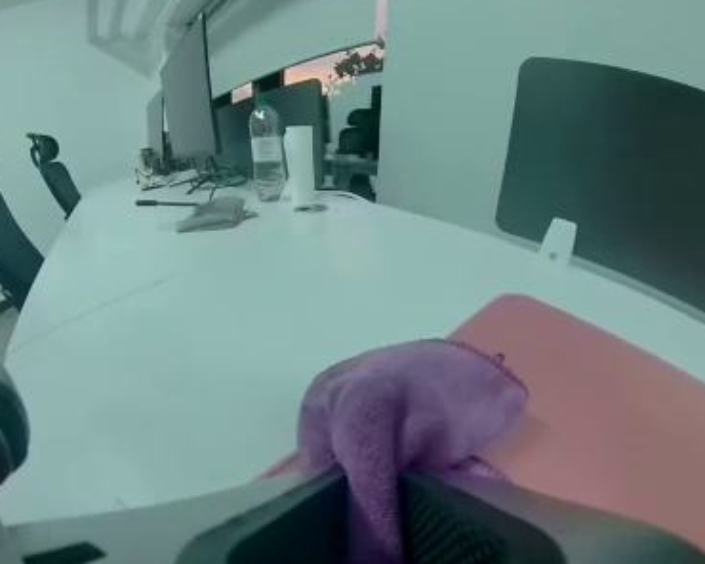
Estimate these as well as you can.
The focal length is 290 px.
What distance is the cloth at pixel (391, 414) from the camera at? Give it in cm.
I'd say 9.9 centimetres.
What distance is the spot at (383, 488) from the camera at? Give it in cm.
I'd say 8.6 centimetres.
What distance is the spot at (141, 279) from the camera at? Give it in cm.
I'd say 30.2 centimetres.
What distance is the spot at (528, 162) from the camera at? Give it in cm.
I'd say 32.0 centimetres.
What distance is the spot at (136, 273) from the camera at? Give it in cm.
I'd say 31.6 centimetres.
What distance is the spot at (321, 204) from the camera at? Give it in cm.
I'd say 56.7 centimetres.
